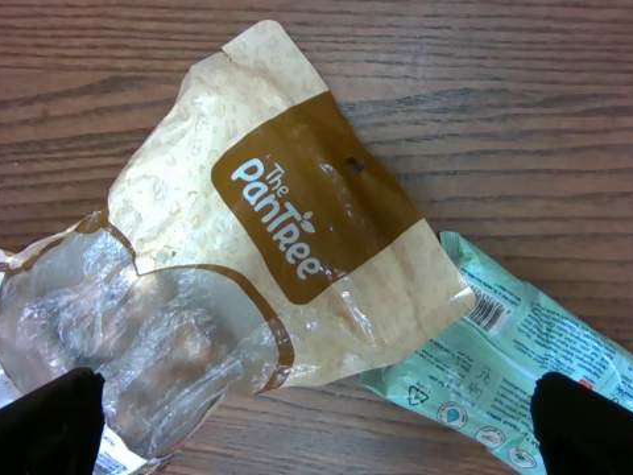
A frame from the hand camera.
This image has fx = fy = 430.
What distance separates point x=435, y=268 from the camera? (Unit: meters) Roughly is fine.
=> 0.18 m
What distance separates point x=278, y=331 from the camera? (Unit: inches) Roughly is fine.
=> 7 in
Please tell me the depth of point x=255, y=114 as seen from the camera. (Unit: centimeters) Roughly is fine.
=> 17 cm
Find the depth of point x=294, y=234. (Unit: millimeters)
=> 168 mm
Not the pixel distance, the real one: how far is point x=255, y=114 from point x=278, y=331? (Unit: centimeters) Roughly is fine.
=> 9 cm
